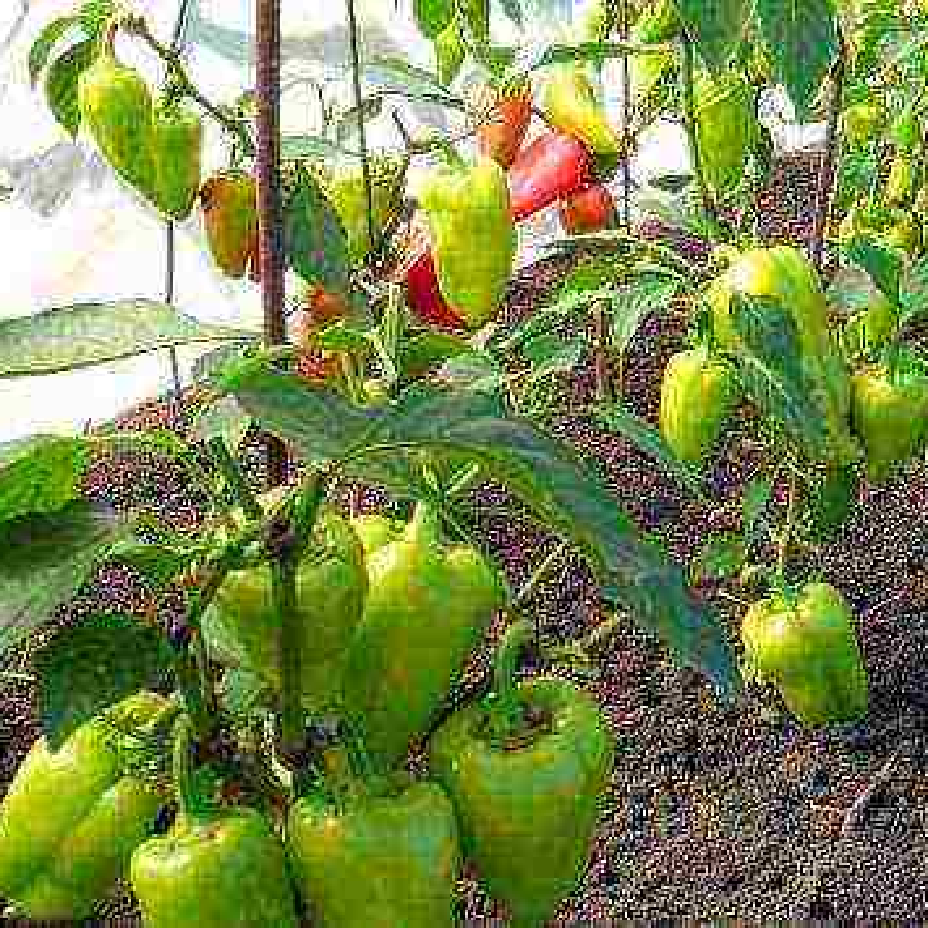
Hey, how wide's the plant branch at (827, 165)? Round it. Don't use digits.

one centimetre

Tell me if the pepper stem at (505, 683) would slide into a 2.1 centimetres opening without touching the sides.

yes

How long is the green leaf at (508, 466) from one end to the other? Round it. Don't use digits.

twenty centimetres

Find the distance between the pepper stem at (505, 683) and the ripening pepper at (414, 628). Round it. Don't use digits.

five centimetres

